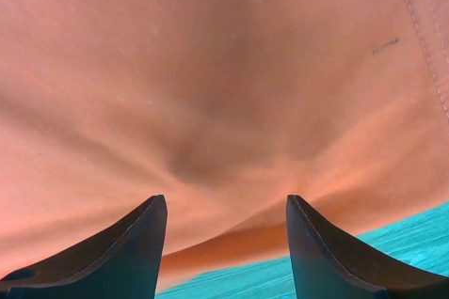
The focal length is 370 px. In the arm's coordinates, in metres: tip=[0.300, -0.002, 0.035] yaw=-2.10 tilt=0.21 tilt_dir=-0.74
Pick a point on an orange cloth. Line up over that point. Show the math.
Orange cloth: pixel (225, 70)
Where the gripper would land: (223, 166)
Error right in the picture ≈ 0.002 m
Error up in the picture ≈ 0.048 m
Picture right, in the arm's axes = (cos(yaw), sin(yaw)) = (cos(-2.10), sin(-2.10)) = (-0.505, -0.863)
Picture up, in the arm's axes = (-sin(yaw), cos(yaw)) = (0.863, -0.505)
Move = error right × picture right + error up × picture up = 0.002 × (-0.505, -0.863) + 0.048 × (0.863, -0.505) = (0.040, -0.026) m
Goal = tip + move = (0.300, -0.002) + (0.040, -0.026) = (0.340, -0.028) m
Length of the move = √(0.040² + (-0.026)²) = 0.048 m
Already lined up (within 0.02 m)? 0.048 ≥ 0.02, so no
